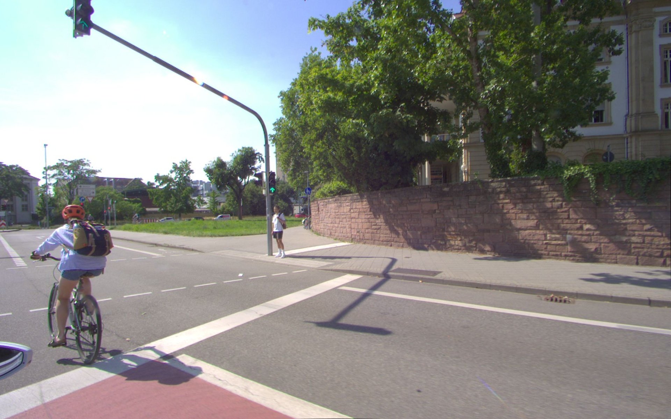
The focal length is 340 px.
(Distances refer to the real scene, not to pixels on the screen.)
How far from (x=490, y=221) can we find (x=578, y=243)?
7.84 ft

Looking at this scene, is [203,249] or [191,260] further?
[203,249]

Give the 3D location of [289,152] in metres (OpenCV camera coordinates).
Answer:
(-4.89, -6.46, 36.18)

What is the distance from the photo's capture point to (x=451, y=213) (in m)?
12.0

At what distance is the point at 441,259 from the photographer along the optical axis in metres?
10.6

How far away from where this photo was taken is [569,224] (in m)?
9.47

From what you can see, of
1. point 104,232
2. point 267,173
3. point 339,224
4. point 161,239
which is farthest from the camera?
point 161,239

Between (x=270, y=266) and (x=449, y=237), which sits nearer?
(x=270, y=266)

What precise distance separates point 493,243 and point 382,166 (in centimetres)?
485

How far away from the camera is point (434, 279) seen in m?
8.01

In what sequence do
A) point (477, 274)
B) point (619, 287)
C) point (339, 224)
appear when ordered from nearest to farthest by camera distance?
point (619, 287)
point (477, 274)
point (339, 224)

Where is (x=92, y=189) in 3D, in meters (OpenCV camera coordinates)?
(-28.96, -2.98, 40.83)

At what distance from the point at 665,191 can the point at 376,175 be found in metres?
8.57

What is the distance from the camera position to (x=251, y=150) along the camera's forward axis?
50976 millimetres

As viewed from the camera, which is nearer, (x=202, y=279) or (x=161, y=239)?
(x=202, y=279)

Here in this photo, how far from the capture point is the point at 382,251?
13.2 meters

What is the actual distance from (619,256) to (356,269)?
22.1 feet

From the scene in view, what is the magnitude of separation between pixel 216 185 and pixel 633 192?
160 ft

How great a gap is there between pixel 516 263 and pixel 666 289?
3.35 meters

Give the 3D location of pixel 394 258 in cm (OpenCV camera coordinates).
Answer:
(192, 133, 1121)

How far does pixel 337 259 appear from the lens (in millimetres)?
11755

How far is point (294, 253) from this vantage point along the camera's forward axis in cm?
1366

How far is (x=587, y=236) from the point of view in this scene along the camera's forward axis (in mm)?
9206
